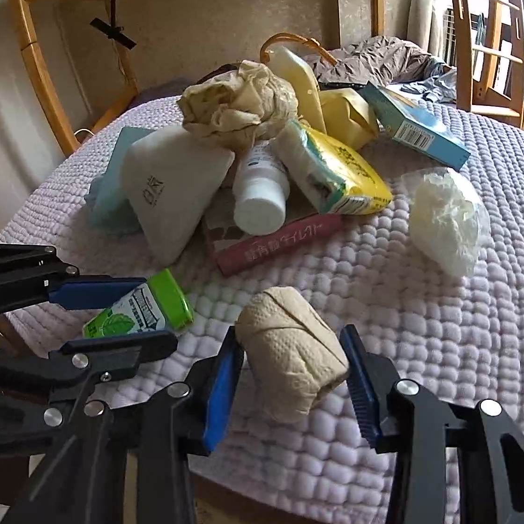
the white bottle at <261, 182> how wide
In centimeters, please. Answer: Roughly 3.1 centimeters.
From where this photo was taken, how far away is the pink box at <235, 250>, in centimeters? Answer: I'd estimate 16.2 centimeters.
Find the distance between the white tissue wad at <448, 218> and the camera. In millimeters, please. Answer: Maybe 132 millimeters.
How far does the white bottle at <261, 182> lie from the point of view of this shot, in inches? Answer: The camera is 5.7 inches from the white bottle at <261, 182>.
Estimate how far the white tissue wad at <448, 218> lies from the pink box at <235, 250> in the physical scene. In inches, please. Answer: approx 4.6 inches
